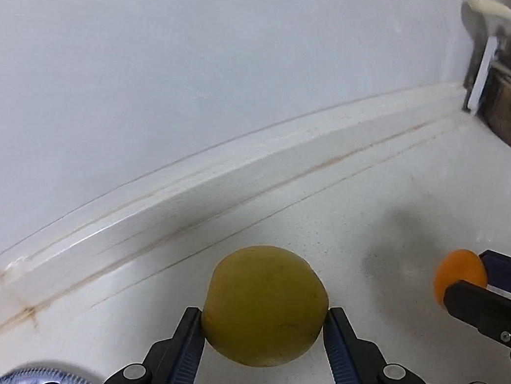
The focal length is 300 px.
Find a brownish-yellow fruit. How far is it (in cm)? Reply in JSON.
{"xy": [265, 306], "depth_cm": 10.1}
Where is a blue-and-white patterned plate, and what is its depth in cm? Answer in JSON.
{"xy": [24, 377], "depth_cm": 16.2}
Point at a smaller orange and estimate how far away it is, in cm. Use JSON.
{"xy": [473, 275], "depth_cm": 12.7}
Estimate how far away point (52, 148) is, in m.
0.16
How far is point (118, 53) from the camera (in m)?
0.15
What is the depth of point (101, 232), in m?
0.22
